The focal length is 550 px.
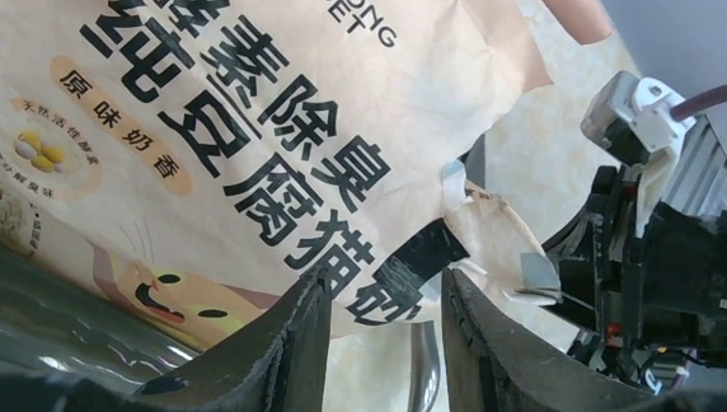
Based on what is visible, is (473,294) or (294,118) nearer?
(473,294)

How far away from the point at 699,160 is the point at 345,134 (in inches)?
25.59

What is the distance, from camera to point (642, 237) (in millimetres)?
288

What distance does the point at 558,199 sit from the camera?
0.52 meters

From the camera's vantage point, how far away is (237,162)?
0.18 metres

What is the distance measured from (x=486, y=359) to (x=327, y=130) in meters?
0.12

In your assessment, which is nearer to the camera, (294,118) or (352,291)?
(294,118)

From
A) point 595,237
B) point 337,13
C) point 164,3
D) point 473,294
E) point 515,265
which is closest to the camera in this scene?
point 473,294

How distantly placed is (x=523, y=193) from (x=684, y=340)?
196 mm

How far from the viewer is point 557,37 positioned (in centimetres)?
55.7

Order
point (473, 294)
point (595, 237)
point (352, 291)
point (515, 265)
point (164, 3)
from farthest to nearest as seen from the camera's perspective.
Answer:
1. point (595, 237)
2. point (515, 265)
3. point (352, 291)
4. point (164, 3)
5. point (473, 294)

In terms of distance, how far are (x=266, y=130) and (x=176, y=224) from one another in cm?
4.6

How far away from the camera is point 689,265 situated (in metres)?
0.29

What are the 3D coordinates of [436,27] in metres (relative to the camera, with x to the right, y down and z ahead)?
(0.026, -0.063, 0.194)

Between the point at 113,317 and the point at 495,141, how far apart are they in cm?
35.1

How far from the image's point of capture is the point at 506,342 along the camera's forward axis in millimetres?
92

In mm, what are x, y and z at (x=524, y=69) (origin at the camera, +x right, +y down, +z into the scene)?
(63, -53, 212)

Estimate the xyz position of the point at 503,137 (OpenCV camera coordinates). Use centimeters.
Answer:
(12.8, -6.2, 49.4)

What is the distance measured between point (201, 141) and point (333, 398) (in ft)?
0.80

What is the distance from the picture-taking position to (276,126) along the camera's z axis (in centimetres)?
18.2

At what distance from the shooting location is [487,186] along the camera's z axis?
47.0cm

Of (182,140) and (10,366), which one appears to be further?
(10,366)

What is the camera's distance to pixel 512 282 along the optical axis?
0.749 ft
